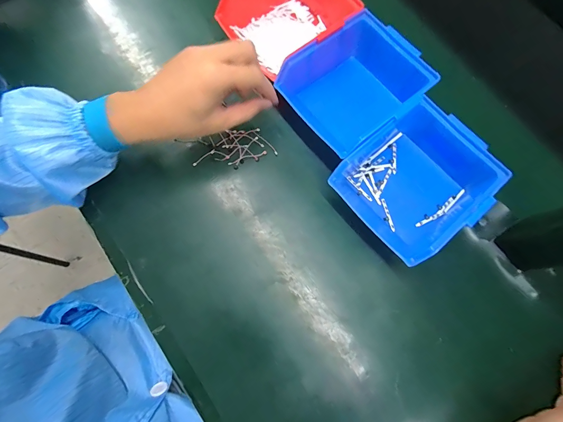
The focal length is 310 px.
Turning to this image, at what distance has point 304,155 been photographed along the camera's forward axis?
14.75 inches

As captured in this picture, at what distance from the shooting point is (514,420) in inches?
11.85

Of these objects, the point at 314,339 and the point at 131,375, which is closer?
the point at 314,339

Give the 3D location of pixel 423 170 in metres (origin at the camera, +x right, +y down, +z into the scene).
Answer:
(0.170, -0.049, 0.375)

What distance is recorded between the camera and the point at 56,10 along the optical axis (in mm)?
433

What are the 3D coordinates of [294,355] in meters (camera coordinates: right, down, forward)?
(0.014, 0.147, 0.317)

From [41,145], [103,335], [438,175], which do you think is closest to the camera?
[41,145]

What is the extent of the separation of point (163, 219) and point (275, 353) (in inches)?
7.46

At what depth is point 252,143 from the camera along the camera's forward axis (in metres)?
0.376

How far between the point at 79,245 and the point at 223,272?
0.929 meters

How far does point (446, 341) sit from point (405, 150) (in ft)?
0.715

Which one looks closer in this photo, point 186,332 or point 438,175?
point 186,332

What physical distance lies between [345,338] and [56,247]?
3.473ft

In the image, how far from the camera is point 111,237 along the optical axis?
341mm

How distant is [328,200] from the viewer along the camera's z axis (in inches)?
14.04

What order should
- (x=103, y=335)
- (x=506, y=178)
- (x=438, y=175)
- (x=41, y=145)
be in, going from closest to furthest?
(x=41, y=145), (x=506, y=178), (x=438, y=175), (x=103, y=335)

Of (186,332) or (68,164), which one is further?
(186,332)

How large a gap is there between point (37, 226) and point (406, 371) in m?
1.141

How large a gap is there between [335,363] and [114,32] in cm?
48.5

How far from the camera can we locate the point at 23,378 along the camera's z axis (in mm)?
262

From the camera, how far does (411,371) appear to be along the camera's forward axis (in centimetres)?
32.0

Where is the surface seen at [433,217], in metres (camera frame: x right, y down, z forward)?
(0.173, 0.008, 0.357)

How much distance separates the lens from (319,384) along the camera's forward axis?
311 millimetres
